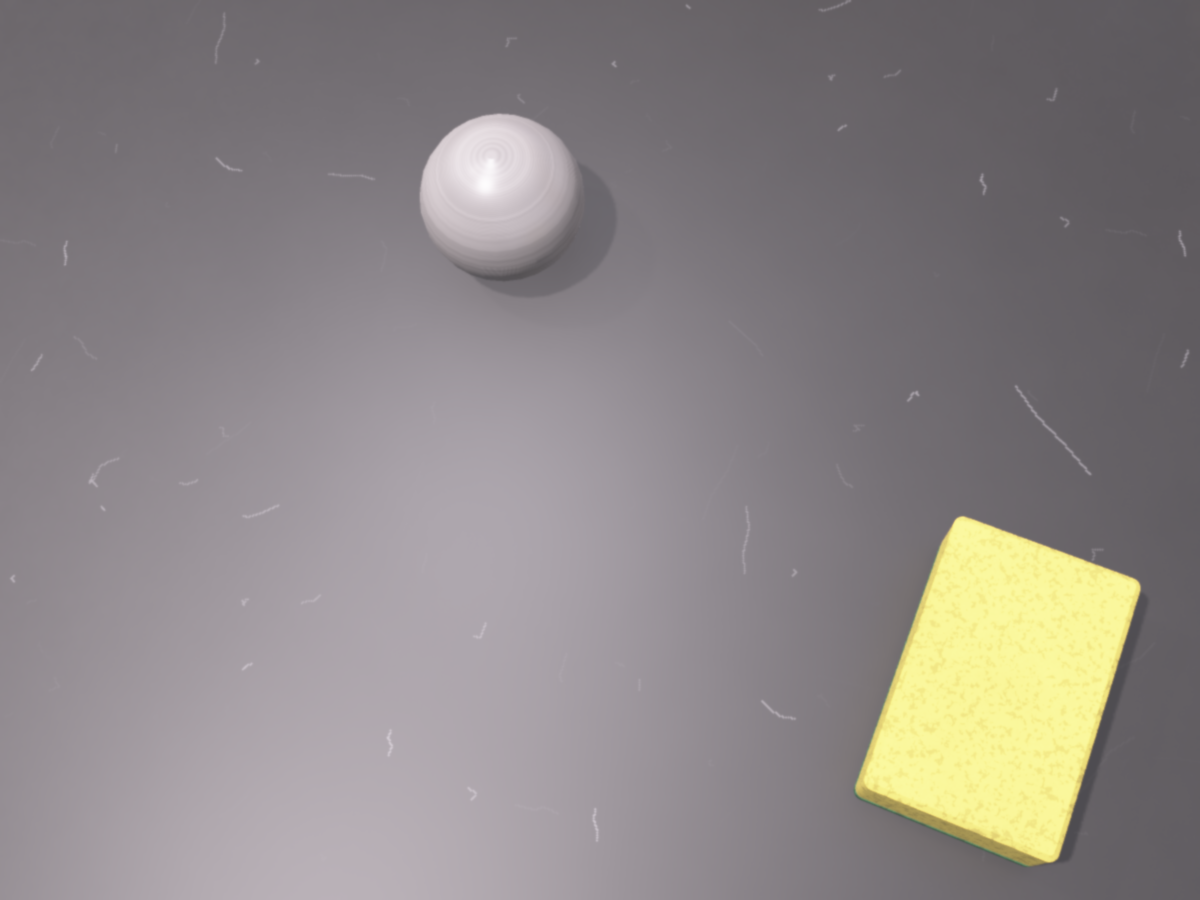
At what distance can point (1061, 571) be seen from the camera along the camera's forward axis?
0.503 meters

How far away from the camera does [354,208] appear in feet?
2.012

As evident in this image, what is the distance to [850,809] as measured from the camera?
1.697ft

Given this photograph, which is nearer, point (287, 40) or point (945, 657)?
point (945, 657)

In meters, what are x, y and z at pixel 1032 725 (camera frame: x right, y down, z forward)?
(0.149, 0.095, 0.486)

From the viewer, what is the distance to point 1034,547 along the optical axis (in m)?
0.506

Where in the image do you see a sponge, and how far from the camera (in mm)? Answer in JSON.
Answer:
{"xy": [999, 693], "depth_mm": 490}

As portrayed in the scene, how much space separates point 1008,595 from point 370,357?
27.2 cm

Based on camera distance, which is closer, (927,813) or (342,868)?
(927,813)

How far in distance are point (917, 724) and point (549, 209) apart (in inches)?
9.30

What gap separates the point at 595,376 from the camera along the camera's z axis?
580 mm

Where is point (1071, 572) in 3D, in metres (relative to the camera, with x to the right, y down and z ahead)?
(0.168, 0.044, 0.502)

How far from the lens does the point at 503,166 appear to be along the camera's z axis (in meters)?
0.540

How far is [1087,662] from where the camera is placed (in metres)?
0.492

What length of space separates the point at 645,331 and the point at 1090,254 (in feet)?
0.614

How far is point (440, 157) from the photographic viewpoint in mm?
551

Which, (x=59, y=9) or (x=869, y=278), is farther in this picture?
(x=59, y=9)

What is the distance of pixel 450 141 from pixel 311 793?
0.842 ft
